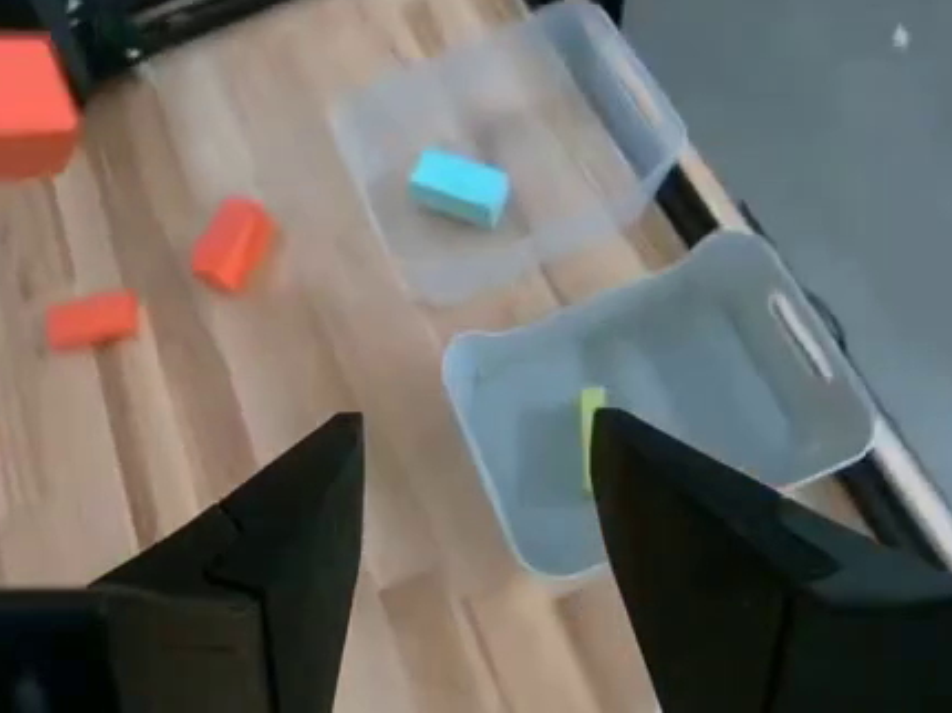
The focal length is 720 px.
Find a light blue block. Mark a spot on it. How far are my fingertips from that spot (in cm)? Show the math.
Where the fingertips would meet: pixel (487, 439), depth ~ 10.9 cm
Light blue block: pixel (459, 187), depth ~ 48.8 cm
Ahead = object depth - fingertip depth = 48.8 - 10.9 = 37.9 cm
Right of the fingertips ~ 1.8 cm
Down from the fingertips ~ -10.7 cm
Straight-line distance = sqrt(ahead**2 + right**2 + down**2) = sqrt(37.9**2 + 1.8**2 + (-10.7)**2) = 39.4 cm
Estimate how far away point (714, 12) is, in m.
1.665
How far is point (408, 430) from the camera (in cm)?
46.6
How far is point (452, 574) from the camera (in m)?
0.431
